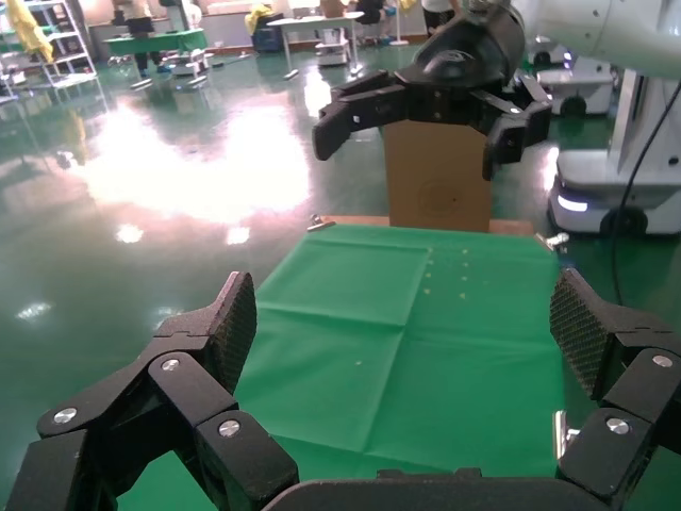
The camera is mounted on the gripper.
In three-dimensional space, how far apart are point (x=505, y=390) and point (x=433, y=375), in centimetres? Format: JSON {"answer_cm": 11.1}
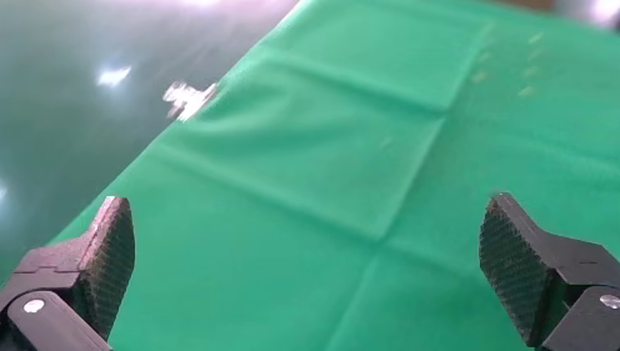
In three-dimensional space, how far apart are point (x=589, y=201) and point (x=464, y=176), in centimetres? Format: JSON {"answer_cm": 15.4}
